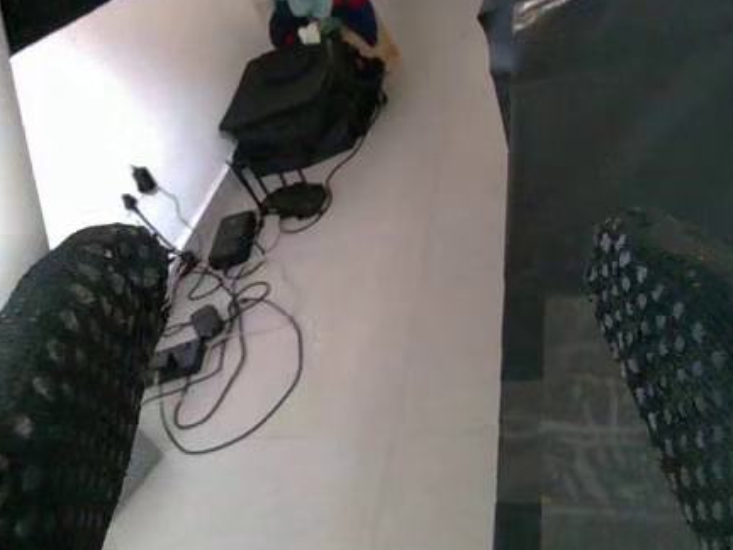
nearer item, the spot at (531,430) vs the spot at (520,128)	spot at (531,430)
the spot at (728,291) depth (from camera) (mm)	75
straight-line distance the spot at (531,430) to the spot at (630,184) (mm)	150
farther from lens, the spot at (659,107) or the spot at (677,364)	spot at (659,107)
which farther the spot at (630,184) vs the spot at (677,263)	spot at (630,184)
distance from the spot at (659,107) to the spot at (677,364) (mm)	352
straight-line distance the spot at (728,291) to the spot at (677,263) (mm)	8
